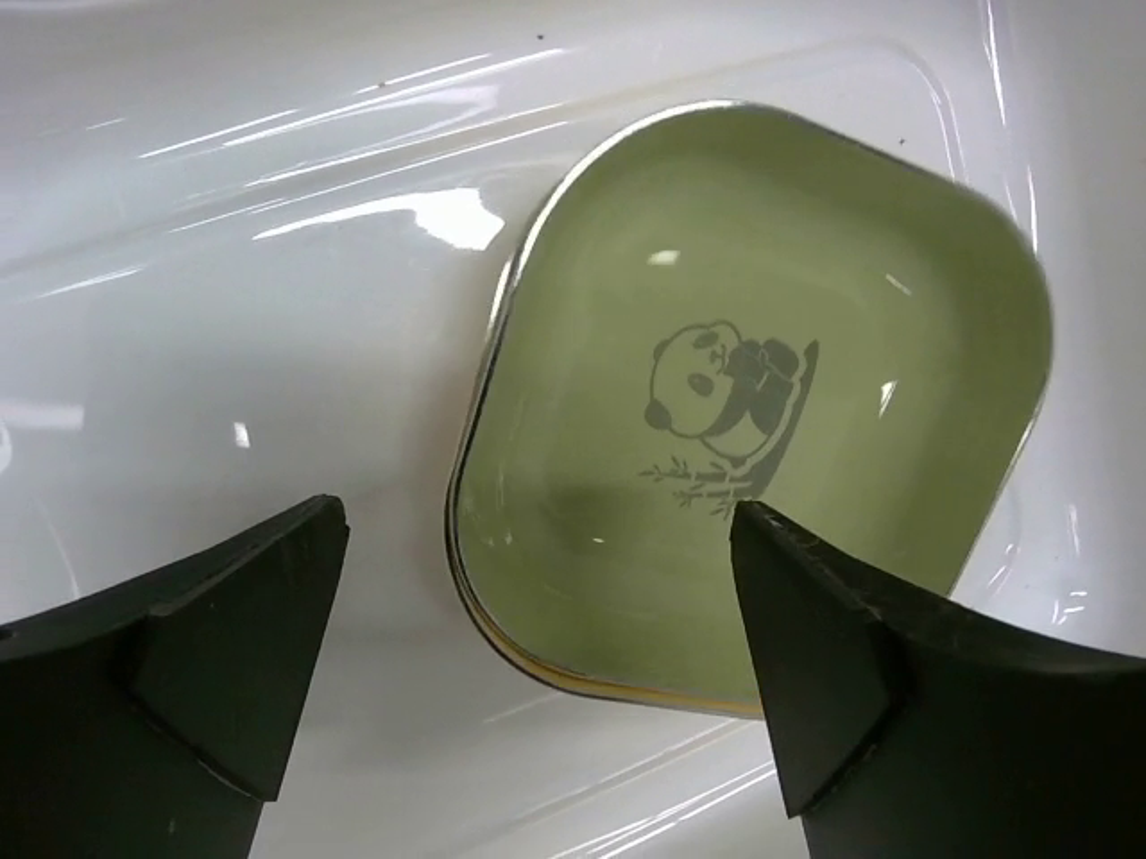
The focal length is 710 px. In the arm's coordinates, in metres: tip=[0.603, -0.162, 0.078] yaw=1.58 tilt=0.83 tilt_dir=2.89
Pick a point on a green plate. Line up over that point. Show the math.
Green plate: at (754, 308)
Going straight down, the gripper lands at: (496, 483)
Offset right in the image ≈ 0.071 m
Offset up in the image ≈ 0.047 m
Image right, in the arm's axes = (cos(yaw), sin(yaw)) = (cos(1.58), sin(1.58)) = (-0.009, 1.000)
Image up, in the arm's axes = (-sin(yaw), cos(yaw)) = (-1.000, -0.009)
Move = offset right × image right + offset up × image up = 0.071 × (-0.009, 1.000) + 0.047 × (-1.000, -0.009) = (-0.048, 0.071) m
Goal = tip + move = (0.603, -0.162) + (-0.048, 0.071) = (0.555, -0.091) m
Distance to move = √((-0.048)² + 0.071²) = 0.086 m
Lined up to begin with (within 0.02 m)? 0.086 ≥ 0.02, so no
